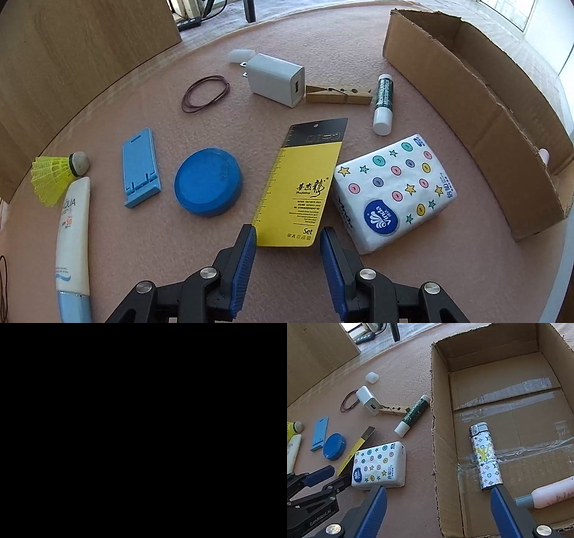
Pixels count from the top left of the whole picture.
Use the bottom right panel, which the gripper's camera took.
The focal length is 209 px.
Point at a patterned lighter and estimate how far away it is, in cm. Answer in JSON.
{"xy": [484, 457], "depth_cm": 21.9}
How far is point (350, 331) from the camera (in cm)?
56.8
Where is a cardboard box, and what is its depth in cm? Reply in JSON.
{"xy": [442, 420], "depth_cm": 23.4}
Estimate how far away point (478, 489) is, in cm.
21.7
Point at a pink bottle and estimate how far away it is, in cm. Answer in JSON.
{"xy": [558, 491], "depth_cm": 16.5}
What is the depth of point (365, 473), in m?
0.26
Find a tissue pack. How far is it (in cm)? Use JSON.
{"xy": [380, 464], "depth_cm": 25.5}
